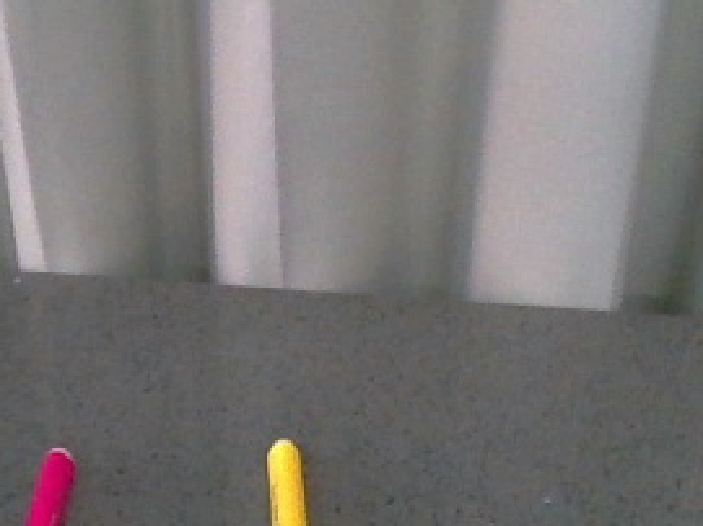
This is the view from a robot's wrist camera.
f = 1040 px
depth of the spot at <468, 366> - 599 mm
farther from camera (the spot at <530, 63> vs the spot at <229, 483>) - the spot at <530, 63>
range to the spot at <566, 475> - 524 mm
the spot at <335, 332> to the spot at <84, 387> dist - 151 mm
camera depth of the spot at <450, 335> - 623 mm
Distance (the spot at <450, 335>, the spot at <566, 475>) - 126 mm
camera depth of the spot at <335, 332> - 621 mm
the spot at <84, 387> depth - 565 mm
